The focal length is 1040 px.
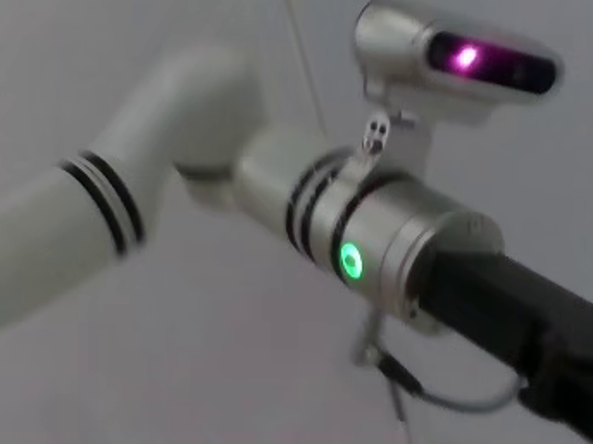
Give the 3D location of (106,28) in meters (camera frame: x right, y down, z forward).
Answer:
(-0.155, -0.158, 0.838)

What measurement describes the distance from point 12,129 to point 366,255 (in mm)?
392

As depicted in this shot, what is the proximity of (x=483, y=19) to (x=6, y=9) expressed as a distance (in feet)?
1.265

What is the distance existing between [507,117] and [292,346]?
0.817 ft

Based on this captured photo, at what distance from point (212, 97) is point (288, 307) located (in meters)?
0.253

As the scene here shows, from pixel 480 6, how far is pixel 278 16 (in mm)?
161

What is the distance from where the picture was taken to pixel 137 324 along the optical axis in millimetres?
827

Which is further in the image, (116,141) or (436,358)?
(436,358)

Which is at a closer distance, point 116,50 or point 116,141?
point 116,141

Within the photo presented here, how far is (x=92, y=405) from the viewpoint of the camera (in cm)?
82.5

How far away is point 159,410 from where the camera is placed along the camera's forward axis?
82.5 cm

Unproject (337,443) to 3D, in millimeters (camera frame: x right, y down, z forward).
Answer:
(31, 173, 825)

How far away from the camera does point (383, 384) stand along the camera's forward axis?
0.827 metres

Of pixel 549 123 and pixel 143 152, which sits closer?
pixel 143 152

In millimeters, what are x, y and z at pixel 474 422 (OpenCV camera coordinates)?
(138, 156, 826)

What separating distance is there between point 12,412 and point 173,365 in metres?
0.131

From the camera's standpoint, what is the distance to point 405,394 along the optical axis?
828mm

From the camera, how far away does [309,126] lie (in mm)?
833

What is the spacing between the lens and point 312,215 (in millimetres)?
589

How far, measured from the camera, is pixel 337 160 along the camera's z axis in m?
0.603

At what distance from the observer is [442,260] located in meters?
0.545
